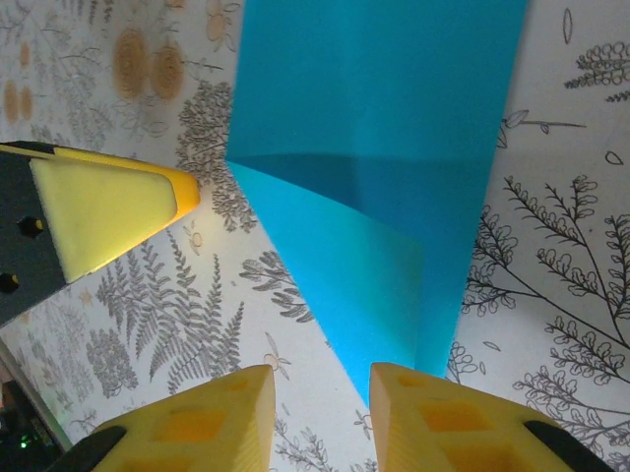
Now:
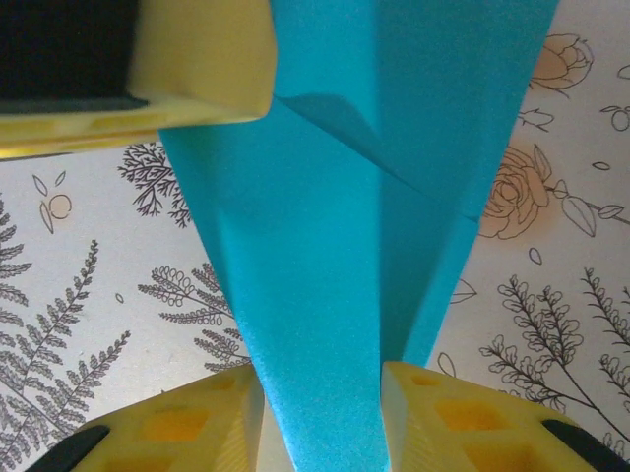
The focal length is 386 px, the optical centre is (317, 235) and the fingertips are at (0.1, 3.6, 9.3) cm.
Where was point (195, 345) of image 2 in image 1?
[272, 302]
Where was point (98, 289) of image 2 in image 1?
[224, 281]
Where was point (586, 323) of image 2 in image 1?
[517, 225]
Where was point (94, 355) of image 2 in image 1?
[232, 318]
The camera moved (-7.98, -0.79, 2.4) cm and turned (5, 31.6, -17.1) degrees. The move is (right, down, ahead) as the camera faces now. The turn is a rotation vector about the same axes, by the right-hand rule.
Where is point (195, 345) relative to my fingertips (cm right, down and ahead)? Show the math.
Match in image 1: (272, 302)
Lens distortion: small
Without the rotation = (272, 302) rotated by (-5, -31.6, 17.1) degrees = (-20, 302)
Shift in x = -20 − 195 = -215 px
Pixels from centre = -20 − 317 = -337 px
Depth = (focal length × move right − pixels from centre × move ahead) ÷ shift = (386 × (-7.98) − (-337) × 2.4) ÷ (-215) = (-3080.28 − (-808.8)) ÷ (-215) = -2271.48 ÷ (-215) = 10.6 cm
Right of the camera = (x − centre x) × depth ÷ focal length = (195 − 317) × 10.6 ÷ 386 = -3.4 cm
Down from the camera = (y − centre y) × depth ÷ focal length = (345 − 235) × 10.6 ÷ 386 = 3.0 cm
From the fingertips = (right, down, depth) − fingertips = (-3.4, 3.0, 10.6) − (0.1, 3.6, 9.3) = (-3.5, -0.6, 1.3) cm
Is that point where the fingertips would close? maybe
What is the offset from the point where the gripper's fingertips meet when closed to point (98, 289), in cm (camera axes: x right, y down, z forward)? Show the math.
Match in image 1: (224, 281)
Lens distortion: small
Without the rotation = (224, 281) rotated by (-5, -31.6, 17.1) degrees = (-93, 258)
Shift in x = -93 − 98 = -191 px
Pixels from centre = -93 − 317 = -410 px
Depth = (focal length × move right − pixels from centre × move ahead) ÷ shift = (386 × (-7.98) − (-410) × 2.4) ÷ (-191) = (-3080.28 − (-984)) ÷ (-191) = -2096.28 ÷ (-191) = 11.0 cm
Right of the camera = (x − centre x) × depth ÷ focal length = (98 − 317) × 11.0 ÷ 386 = -6.2 cm
Down from the camera = (y − centre y) × depth ÷ focal length = (289 − 235) × 11.0 ÷ 386 = 1.5 cm
From the fingertips = (right, down, depth) − fingertips = (-6.2, 1.5, 11.0) − (0.1, 3.6, 9.3) = (-6.3, -2.1, 1.7) cm
Is that point where the fingertips would close? no
